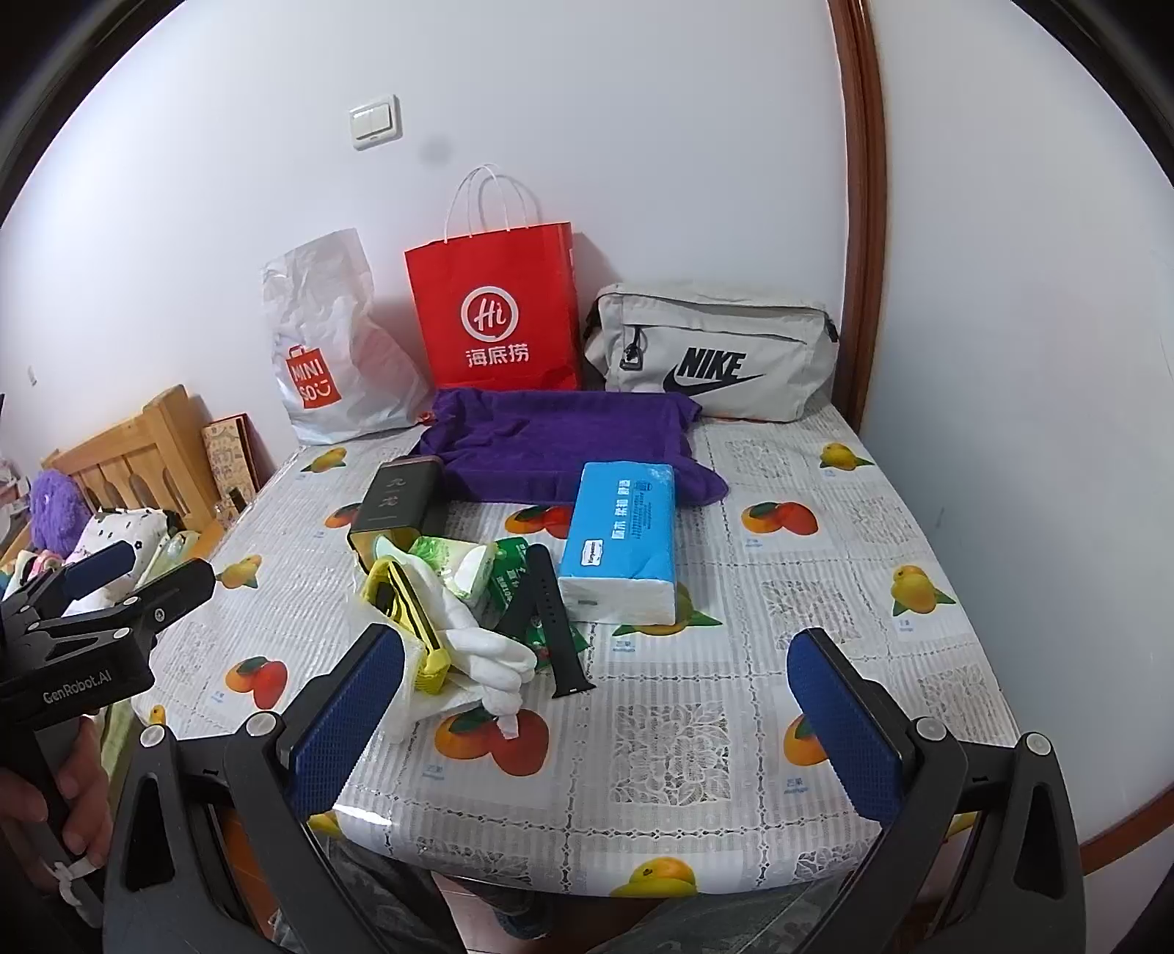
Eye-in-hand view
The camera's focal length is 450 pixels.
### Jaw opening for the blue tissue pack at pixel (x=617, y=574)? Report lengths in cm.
roughly 8.6 cm

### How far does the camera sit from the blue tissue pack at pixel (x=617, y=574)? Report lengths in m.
That's 0.332 m.

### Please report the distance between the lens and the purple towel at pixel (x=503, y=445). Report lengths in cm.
Depth: 58.8 cm.

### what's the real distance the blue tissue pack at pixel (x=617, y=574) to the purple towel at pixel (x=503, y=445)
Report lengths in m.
I'd say 0.318 m.

